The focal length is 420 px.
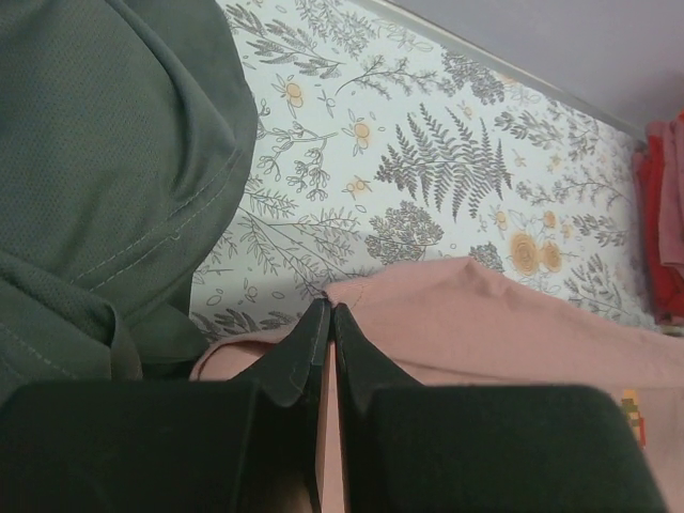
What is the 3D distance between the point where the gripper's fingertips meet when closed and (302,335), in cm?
4.1

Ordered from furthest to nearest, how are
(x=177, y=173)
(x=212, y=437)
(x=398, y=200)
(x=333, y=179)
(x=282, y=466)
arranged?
1. (x=398, y=200)
2. (x=333, y=179)
3. (x=177, y=173)
4. (x=282, y=466)
5. (x=212, y=437)

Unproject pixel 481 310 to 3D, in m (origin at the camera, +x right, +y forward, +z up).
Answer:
(0.106, 0.300, -0.036)

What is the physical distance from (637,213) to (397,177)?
368mm

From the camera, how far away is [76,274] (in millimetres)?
134

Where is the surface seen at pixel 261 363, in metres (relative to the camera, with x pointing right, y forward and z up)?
(-0.015, 0.089, -0.022)

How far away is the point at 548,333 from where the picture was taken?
0.32 m

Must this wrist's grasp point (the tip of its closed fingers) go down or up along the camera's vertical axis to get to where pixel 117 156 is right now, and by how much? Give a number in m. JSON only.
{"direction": "up", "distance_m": 0.054}

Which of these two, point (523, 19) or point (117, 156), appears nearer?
point (117, 156)

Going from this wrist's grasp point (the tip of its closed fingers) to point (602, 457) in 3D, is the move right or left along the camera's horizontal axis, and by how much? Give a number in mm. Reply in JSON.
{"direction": "right", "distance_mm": 20}

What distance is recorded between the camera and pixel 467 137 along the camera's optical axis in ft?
1.22

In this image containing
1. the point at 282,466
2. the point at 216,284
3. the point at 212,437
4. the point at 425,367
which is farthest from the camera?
the point at 425,367

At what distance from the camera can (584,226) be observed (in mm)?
440

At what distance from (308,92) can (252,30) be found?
5.4 cm

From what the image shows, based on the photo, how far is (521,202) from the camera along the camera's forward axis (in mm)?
393

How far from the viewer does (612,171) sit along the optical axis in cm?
48.9

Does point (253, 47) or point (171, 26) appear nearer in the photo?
point (171, 26)

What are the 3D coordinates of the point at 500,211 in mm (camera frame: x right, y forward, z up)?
(151, 377, 44)

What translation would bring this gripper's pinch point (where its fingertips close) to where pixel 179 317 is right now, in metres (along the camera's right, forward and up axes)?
(-0.061, 0.021, -0.005)

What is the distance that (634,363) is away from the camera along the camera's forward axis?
36.8 cm

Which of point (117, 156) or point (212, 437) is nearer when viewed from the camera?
point (212, 437)

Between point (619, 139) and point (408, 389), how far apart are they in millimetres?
609

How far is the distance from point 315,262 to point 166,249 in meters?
0.13

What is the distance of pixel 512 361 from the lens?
12.10 inches

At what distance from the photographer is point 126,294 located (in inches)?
5.64

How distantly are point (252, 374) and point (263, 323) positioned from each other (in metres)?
0.17

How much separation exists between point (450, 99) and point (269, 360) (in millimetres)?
341
